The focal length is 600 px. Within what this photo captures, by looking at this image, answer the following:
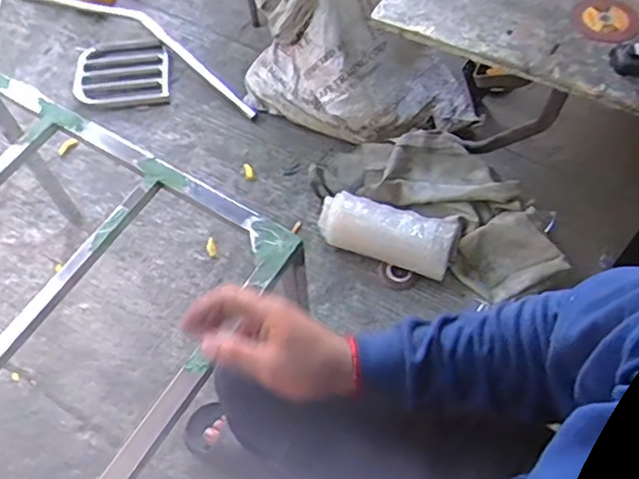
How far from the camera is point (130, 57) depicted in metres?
1.59

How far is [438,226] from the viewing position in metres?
1.19

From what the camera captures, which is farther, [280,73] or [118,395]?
[280,73]

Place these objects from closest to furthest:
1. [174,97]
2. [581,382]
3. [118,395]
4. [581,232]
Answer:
1. [581,382]
2. [118,395]
3. [581,232]
4. [174,97]

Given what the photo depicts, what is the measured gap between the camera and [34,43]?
1657 mm

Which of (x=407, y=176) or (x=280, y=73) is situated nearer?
(x=407, y=176)

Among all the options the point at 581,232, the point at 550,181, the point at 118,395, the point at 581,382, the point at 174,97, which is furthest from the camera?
the point at 174,97

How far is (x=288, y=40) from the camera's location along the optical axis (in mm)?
1396

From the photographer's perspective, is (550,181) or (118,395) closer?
(118,395)

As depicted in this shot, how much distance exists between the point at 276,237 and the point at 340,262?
53.4 centimetres

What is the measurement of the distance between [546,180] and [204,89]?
86.5 centimetres

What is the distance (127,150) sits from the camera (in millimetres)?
803

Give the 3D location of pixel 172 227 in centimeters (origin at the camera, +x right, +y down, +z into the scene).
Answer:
(-32.3, -2.6, 130.3)

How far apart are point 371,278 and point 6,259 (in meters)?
0.78

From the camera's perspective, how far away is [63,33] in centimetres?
166.7

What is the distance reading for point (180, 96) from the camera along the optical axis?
1.53m

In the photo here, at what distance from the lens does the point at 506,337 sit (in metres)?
0.48

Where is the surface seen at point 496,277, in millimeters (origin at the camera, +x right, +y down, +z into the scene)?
(350, 75, 1199)

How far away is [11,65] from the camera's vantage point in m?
1.61

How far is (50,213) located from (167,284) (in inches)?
13.27

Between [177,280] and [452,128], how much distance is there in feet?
2.37

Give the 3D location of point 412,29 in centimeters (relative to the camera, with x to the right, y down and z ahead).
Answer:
(14.9, -33.8, 96.7)

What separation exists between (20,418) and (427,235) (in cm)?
83.9
